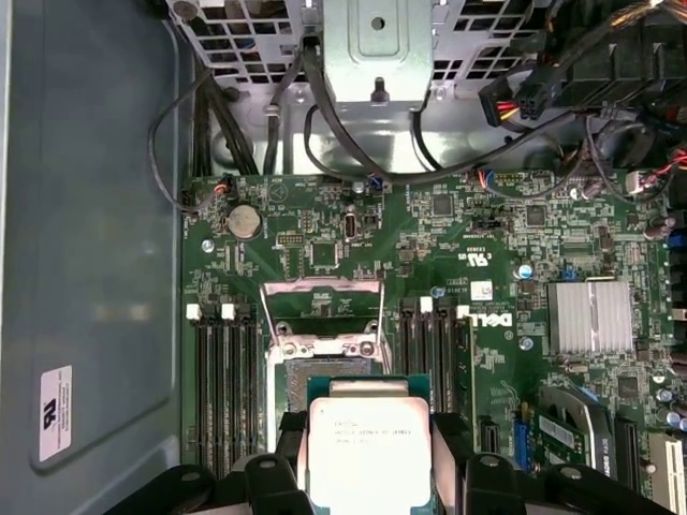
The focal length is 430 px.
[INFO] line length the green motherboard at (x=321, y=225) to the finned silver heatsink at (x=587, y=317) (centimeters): 16.8
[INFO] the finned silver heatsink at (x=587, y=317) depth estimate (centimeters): 24.9
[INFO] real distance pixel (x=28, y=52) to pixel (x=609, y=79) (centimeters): 23.0
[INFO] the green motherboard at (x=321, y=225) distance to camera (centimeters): 26.5
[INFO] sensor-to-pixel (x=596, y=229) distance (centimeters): 26.3
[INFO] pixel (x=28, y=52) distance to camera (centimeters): 13.2
